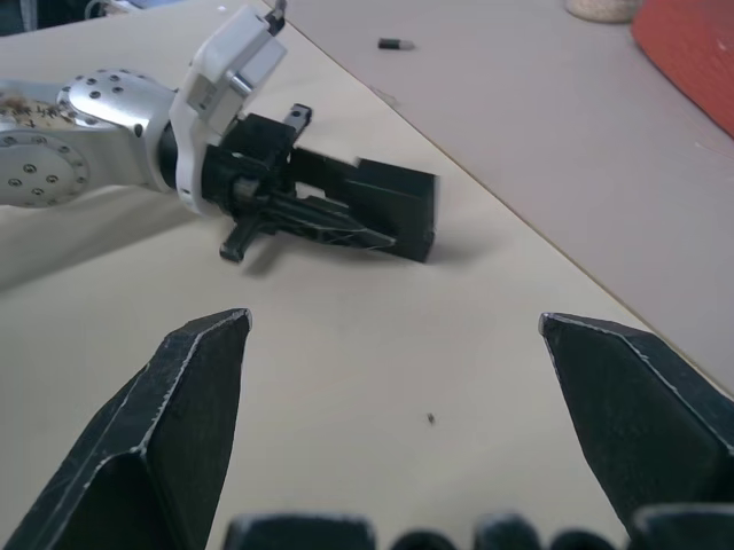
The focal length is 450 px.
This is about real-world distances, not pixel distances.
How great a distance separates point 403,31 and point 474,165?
0.23 m

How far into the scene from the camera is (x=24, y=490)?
0.597 feet

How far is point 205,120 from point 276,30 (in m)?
0.06

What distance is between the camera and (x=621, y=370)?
0.07m

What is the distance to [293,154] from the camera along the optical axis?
258mm

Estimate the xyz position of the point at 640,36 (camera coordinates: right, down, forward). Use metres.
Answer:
(0.253, -0.216, 0.407)

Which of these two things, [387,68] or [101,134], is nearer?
[101,134]

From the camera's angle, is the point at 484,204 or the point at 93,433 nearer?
the point at 93,433

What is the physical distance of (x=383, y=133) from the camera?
347mm

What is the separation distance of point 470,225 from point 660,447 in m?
0.22

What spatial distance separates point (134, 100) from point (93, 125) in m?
0.03

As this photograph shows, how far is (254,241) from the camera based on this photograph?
26.8 centimetres

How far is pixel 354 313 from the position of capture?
235 millimetres

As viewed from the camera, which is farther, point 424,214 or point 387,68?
point 387,68

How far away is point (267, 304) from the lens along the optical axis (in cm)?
23.9

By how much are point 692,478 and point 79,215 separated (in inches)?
12.88

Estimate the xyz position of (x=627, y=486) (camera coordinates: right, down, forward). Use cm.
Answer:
(4.4, 3.5, 7.3)

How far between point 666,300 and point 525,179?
116 millimetres

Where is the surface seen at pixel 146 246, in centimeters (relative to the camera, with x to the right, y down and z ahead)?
(-12.8, -1.6, 26.8)

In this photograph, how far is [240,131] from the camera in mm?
252

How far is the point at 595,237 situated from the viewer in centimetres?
27.0

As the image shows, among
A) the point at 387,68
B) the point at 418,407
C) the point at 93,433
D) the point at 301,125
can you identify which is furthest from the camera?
the point at 387,68

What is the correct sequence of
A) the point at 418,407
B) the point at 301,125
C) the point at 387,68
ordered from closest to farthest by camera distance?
1. the point at 418,407
2. the point at 301,125
3. the point at 387,68
